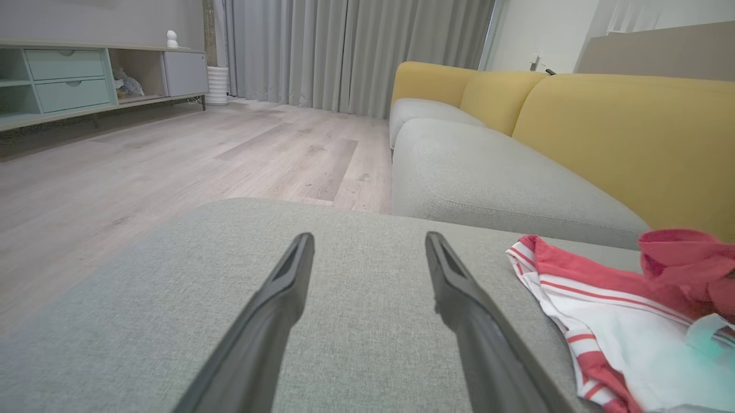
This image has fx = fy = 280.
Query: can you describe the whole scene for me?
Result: it's a living room seen from just above a grey cushioned surface, with two dark gripper fingers in the foreground. some red and white fabric lies on the right, next to a sofa with grey seats and a yellow back. across the pale wood floor there's a low cabinet with mint-green drawers, and long grey curtains hang at the back.
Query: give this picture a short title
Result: gripper over a living room sofa
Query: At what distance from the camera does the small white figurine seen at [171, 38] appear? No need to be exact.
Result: 2.2 meters from the camera.
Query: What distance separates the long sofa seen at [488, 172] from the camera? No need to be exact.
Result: I'd estimate 0.7 meters.
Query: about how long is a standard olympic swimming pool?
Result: 50 metres
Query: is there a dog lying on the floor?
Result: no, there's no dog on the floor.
